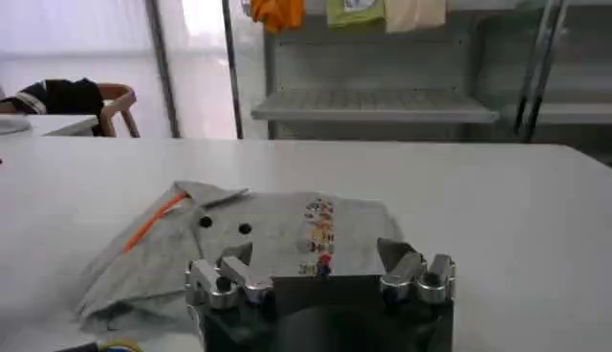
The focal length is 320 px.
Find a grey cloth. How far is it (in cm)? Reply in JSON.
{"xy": [307, 225], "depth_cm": 37.7}
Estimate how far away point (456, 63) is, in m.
1.401
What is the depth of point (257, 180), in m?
0.504
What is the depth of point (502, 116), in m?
1.115
